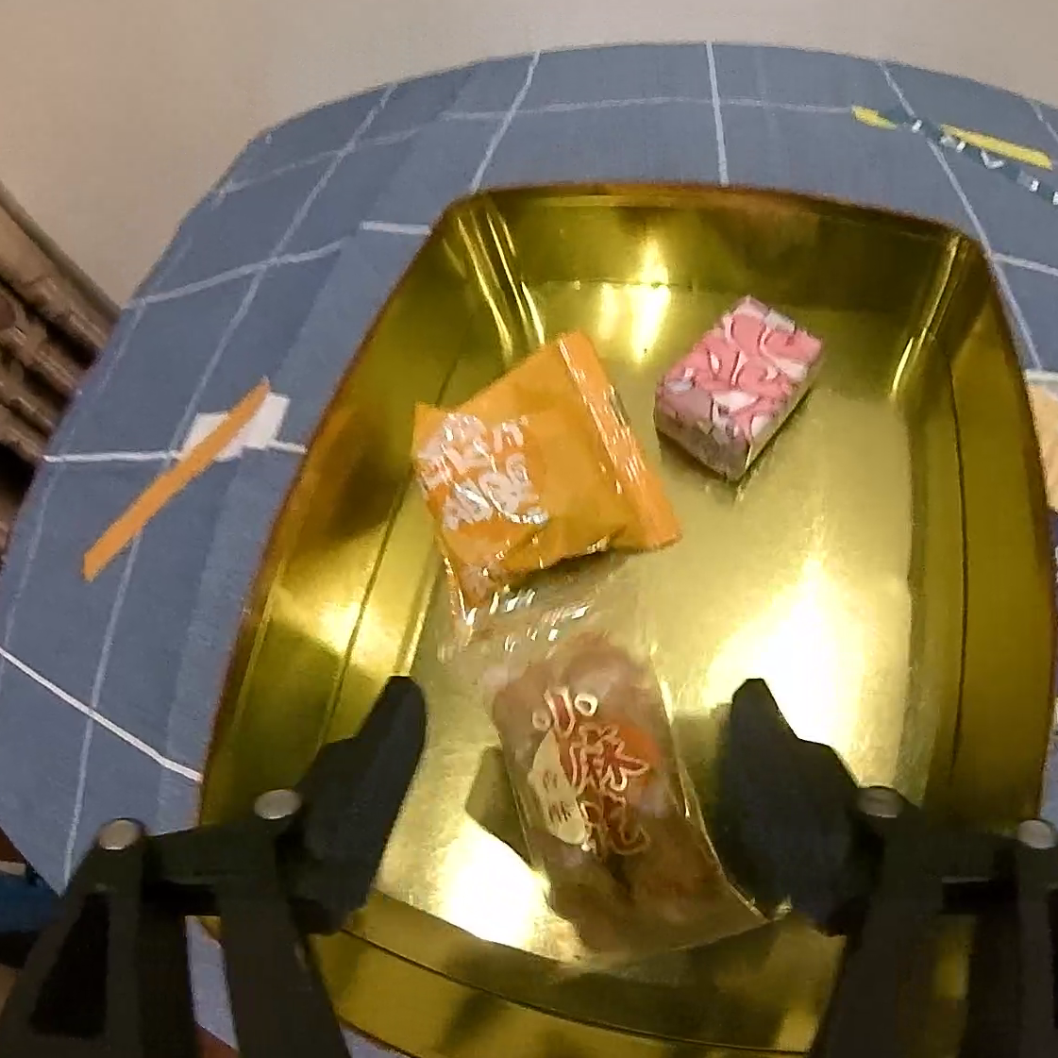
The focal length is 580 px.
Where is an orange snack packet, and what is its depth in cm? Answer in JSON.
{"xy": [534, 474], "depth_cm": 14.8}
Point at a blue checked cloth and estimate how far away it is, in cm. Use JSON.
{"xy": [109, 716], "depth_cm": 17.8}
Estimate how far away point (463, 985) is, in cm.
12.4
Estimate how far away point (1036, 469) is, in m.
0.102
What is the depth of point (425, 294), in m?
0.171
